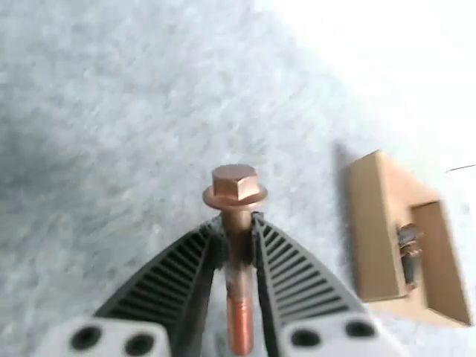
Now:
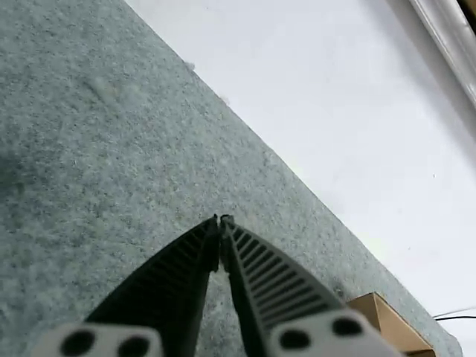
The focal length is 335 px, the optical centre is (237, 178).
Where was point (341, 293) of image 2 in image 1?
[340, 154]
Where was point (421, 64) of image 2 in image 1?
out of view
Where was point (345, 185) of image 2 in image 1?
[347, 28]
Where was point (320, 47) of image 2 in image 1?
out of view
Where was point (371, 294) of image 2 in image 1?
[373, 151]
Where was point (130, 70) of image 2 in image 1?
out of view
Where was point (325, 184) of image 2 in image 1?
[323, 31]
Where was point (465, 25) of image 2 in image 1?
out of view
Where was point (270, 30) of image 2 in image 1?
out of view
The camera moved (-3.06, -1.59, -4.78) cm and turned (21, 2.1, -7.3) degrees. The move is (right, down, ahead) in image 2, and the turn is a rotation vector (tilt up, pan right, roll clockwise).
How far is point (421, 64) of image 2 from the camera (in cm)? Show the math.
In image 1: out of view, so can't triangulate
Estimated depth ≈ 39.5 cm
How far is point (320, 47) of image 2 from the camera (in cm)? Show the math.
In image 1: out of view, so can't triangulate
Estimated depth ≈ 39.8 cm
